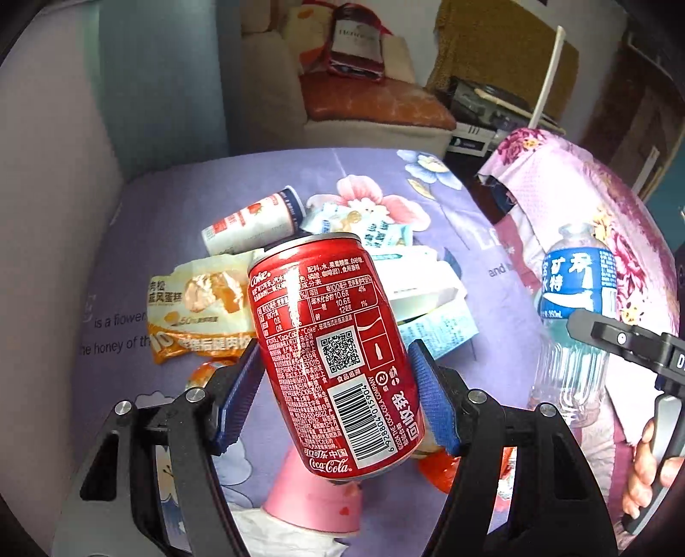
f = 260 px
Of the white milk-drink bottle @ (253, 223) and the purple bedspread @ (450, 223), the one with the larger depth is the purple bedspread.
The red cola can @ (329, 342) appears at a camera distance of 86 mm.
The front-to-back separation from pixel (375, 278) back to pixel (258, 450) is 82 mm.
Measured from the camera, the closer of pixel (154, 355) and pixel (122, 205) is pixel (154, 355).
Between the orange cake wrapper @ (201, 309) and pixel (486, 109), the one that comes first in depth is the orange cake wrapper @ (201, 309).
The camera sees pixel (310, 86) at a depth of 850 mm.
